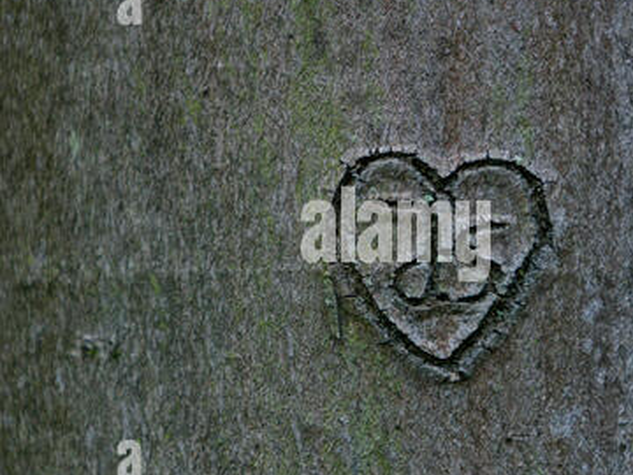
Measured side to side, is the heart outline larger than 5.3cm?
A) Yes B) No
A) Yes

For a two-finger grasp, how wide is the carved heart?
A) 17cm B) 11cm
B) 11cm

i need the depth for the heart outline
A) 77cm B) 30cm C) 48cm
A) 77cm

